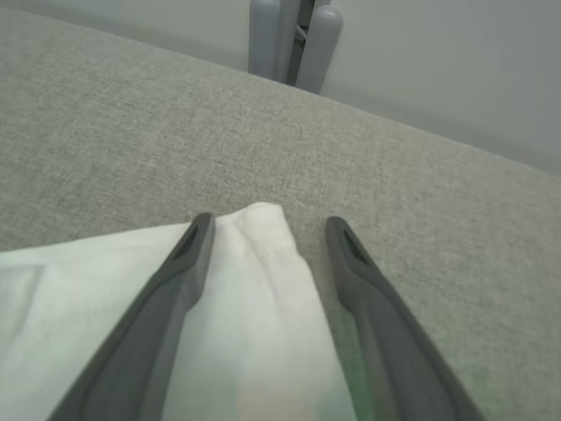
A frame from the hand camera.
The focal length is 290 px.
So how far away from us is the spot at x=470, y=307 in this picture? [centimeters]
Answer:
11.4
depth of the spot at x=189, y=244
[centimeters]
Answer:
8.9
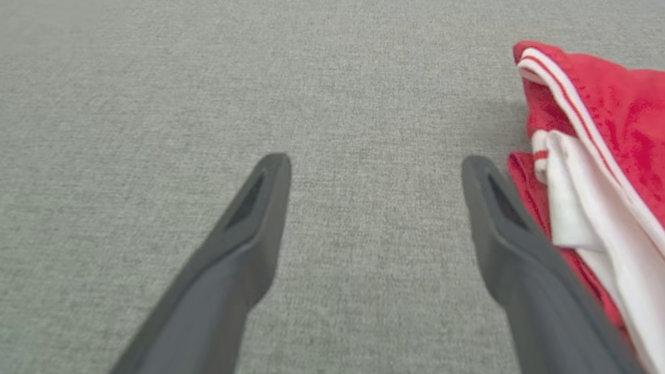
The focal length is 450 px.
So how far away from us is the spot at x=31, y=345 in this picture? [centimeters]
Answer:
15.4
depth of the spot at x=643, y=32
[centimeters]
Answer:
25.0
